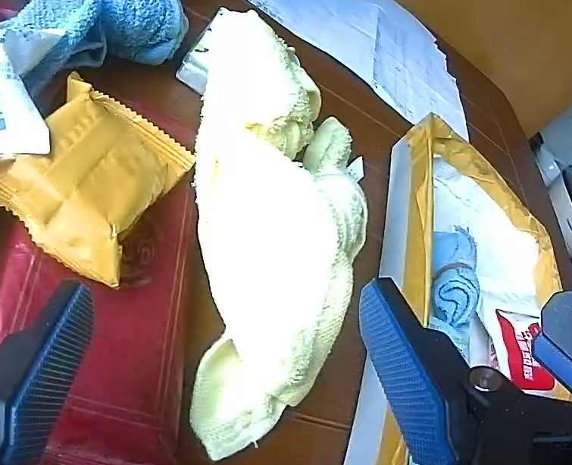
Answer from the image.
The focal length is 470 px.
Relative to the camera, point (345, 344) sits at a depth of 9.4 inches.
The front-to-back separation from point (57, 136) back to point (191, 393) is 1.6 inches.
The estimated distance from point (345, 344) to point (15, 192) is 6.8 inches.
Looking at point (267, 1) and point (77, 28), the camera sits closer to point (77, 28).
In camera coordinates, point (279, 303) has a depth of 7.0 inches.
